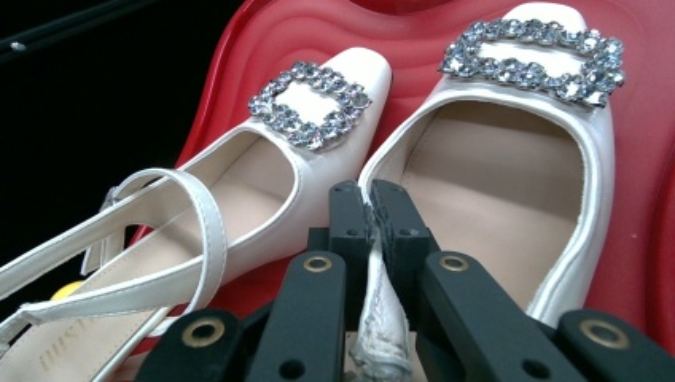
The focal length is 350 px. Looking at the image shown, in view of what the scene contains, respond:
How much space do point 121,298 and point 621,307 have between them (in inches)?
6.80

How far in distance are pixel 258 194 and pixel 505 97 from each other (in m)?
0.12

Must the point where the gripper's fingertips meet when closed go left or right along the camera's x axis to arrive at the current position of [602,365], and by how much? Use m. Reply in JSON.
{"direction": "right", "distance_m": 0.029}

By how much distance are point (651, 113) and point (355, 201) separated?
0.400 feet

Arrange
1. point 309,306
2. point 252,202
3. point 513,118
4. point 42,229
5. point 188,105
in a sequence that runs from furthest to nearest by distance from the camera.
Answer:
1. point 188,105
2. point 42,229
3. point 252,202
4. point 513,118
5. point 309,306

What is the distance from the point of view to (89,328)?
5.75 inches

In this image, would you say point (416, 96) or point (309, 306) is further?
point (416, 96)

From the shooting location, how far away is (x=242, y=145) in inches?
7.13

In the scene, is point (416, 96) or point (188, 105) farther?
point (188, 105)

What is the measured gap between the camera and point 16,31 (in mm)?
764

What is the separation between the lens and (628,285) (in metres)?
0.12

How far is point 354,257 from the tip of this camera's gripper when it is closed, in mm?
32

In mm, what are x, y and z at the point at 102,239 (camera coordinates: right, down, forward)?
(-106, 22, 155)

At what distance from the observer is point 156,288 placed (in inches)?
4.79

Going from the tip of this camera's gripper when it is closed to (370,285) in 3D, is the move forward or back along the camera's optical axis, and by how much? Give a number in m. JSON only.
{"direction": "back", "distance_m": 0.030}

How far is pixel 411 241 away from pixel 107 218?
0.458ft

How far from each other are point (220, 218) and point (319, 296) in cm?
7.7

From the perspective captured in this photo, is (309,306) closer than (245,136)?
Yes

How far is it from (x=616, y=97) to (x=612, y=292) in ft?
0.25

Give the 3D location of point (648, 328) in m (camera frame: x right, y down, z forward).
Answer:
(0.103, 0.046, 0.114)

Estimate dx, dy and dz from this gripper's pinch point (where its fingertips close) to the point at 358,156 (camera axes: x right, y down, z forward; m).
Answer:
(0.001, -0.022, 0.044)

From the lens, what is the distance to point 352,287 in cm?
8.3

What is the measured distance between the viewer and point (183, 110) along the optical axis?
1.08 m

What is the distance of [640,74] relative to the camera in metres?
0.14

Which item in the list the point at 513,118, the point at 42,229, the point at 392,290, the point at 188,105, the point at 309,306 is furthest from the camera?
the point at 188,105

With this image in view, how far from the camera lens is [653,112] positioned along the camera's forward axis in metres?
0.13

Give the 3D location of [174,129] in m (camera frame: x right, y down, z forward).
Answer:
(-0.506, -0.190, 1.075)
